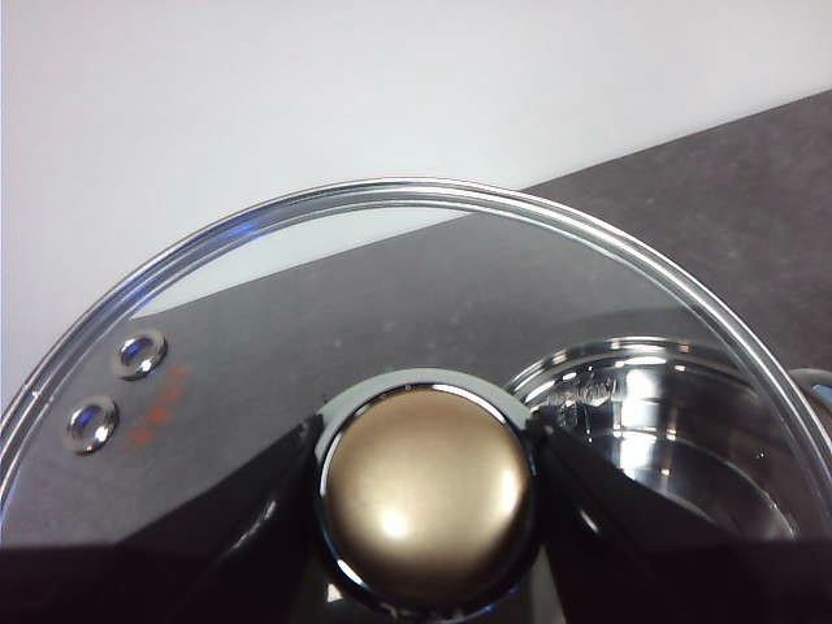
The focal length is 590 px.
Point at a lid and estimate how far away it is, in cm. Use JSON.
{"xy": [186, 425], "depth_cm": 65.4}
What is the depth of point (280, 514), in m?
0.100
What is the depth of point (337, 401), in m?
0.122
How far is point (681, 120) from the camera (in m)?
0.858
